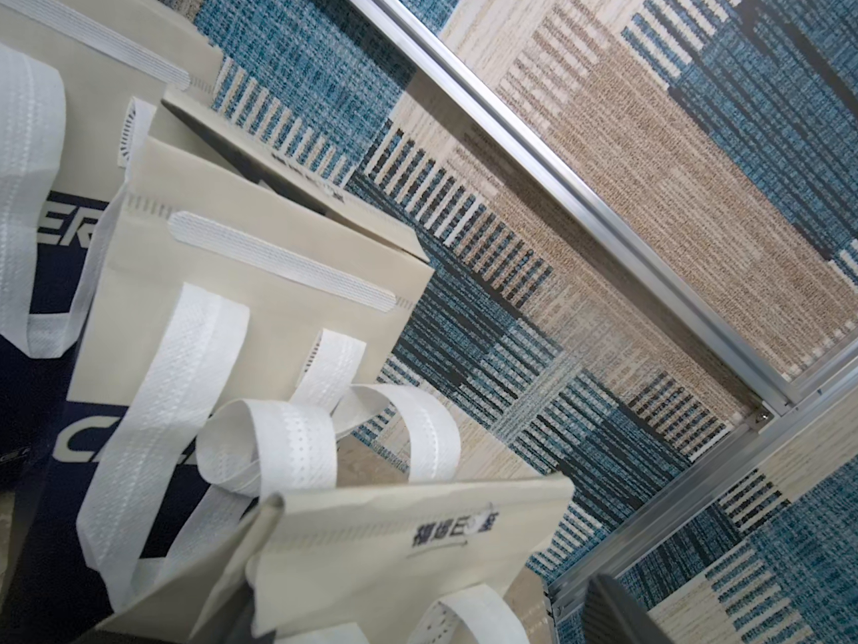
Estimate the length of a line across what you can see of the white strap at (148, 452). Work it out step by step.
Real size ≈ 11.5 cm
Edge pixels: (98, 571), (216, 295)
Apparent size = √((216 − 98)² + (571 − 295)²) = 300 px
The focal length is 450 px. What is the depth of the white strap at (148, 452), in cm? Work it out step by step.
Depth = focal length × real size / apparent size = 450 × 11.5 / 300 = 17.2 cm
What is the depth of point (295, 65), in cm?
47.9
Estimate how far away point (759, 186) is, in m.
0.472
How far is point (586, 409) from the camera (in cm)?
58.9
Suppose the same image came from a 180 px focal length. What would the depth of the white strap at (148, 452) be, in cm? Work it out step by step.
Depth = focal length × real size / apparent size = 180 × 11.5 / 300 = 6.9 cm
